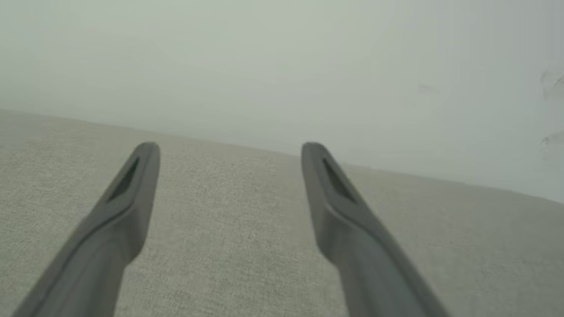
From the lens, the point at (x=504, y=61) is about 56.0 cm away.
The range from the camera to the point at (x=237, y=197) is 38.2 cm.
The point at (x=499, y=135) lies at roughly 61.7 cm from the camera.
